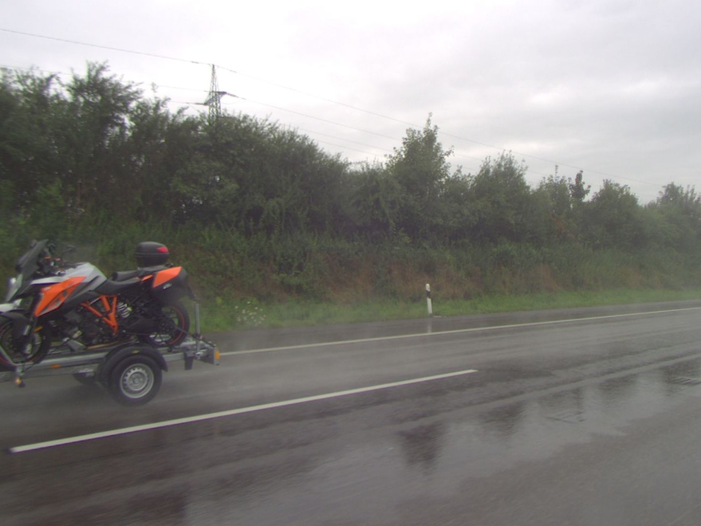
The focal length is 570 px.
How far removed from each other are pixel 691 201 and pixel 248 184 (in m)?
46.2

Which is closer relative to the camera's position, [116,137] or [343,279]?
[116,137]

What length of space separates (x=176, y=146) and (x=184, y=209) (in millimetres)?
2308

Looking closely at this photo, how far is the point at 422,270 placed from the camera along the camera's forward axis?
2625 cm

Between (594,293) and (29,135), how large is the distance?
26.7 metres

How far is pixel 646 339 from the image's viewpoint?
11689mm

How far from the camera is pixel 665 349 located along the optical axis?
33.8ft

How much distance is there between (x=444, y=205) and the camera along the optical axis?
94.6 ft

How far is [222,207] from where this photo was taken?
20948mm

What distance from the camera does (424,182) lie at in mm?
28345

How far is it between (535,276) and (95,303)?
2539cm

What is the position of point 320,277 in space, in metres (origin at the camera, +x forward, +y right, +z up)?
(21.56, -1.13, -0.54)

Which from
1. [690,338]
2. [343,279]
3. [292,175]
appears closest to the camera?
[690,338]

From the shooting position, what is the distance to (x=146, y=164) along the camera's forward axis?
19.5m

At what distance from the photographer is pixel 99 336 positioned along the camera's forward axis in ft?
20.2

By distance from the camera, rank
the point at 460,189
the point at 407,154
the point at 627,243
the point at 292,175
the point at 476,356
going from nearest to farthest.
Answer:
1. the point at 476,356
2. the point at 292,175
3. the point at 407,154
4. the point at 460,189
5. the point at 627,243

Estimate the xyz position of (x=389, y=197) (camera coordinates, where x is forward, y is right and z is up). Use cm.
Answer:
(2638, 181, 292)

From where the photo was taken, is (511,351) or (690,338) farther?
(690,338)

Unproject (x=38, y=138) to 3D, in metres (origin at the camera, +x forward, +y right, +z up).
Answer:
(17.07, -9.25, 3.54)

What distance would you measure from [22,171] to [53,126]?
1.72 meters

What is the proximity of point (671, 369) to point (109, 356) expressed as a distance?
24.9ft

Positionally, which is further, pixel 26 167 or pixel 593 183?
pixel 593 183

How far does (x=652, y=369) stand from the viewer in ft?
26.9
